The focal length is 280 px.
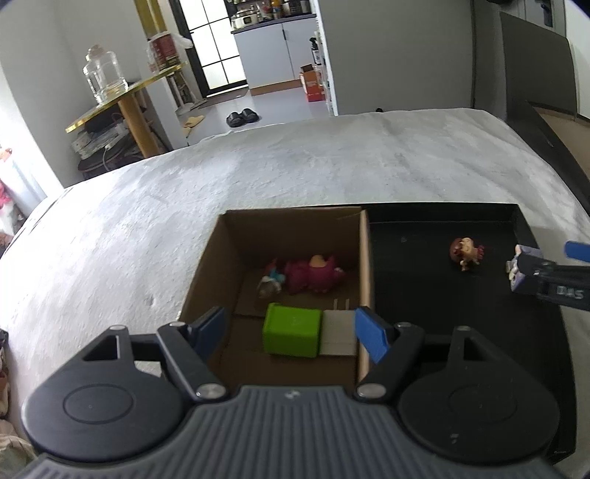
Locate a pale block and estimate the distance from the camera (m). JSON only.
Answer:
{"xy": [339, 332], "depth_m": 0.259}

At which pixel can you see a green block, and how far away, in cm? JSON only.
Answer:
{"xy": [291, 334], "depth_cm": 24.2}

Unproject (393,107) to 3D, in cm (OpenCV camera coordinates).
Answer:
(66.2, -87.3, 151.1)

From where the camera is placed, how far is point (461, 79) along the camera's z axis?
126.4 cm

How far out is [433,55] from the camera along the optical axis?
118.8 cm

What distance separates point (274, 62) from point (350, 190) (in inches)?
103.14

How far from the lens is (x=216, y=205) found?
0.504 m

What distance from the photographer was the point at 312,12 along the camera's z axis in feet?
6.671

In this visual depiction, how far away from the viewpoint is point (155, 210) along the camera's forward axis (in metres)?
0.555

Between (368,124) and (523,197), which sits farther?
(368,124)

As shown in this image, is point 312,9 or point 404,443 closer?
point 404,443

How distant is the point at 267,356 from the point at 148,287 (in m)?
0.240

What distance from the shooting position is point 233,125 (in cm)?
205.0

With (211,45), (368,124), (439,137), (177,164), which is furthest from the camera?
(211,45)

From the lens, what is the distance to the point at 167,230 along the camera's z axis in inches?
19.15

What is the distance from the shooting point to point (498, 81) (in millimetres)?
998

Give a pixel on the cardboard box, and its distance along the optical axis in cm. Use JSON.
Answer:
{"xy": [236, 258], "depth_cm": 32.9}

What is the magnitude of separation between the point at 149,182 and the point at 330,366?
0.670m

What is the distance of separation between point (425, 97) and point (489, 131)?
119.1 centimetres

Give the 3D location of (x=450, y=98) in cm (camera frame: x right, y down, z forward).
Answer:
(104.9, -95.3, 138.1)
